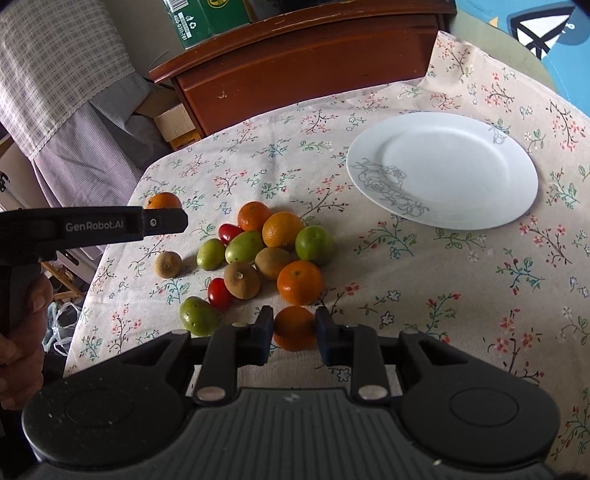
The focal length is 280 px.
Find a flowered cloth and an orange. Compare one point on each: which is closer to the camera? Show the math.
Flowered cloth: at (505, 294), depth ~ 14.8 cm
Orange: at (299, 282), depth ~ 18.5 cm
Comparison: 14.8 < 18.5
Closer to the camera: flowered cloth
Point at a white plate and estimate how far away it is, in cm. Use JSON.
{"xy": [445, 170], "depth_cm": 23.4}
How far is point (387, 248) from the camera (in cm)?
20.6
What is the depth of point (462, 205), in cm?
20.3
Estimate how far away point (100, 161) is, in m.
0.50
